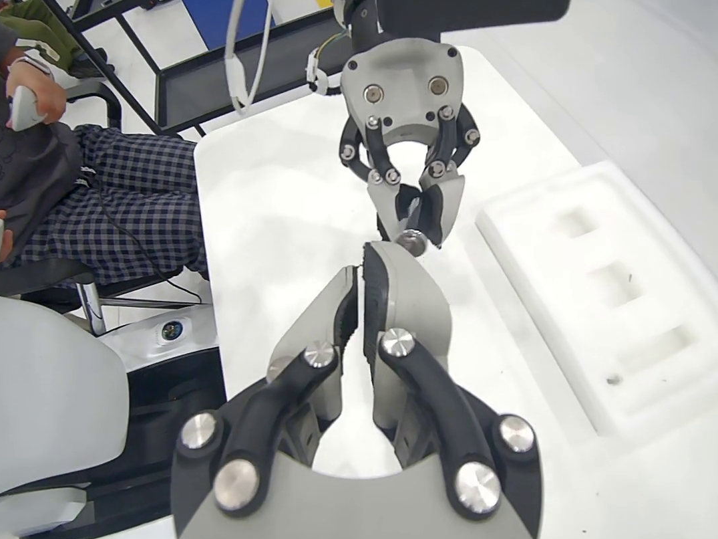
The longest side of the white foam insert is approximately 33 cm.
The white foam insert is at a depth of 34 cm.
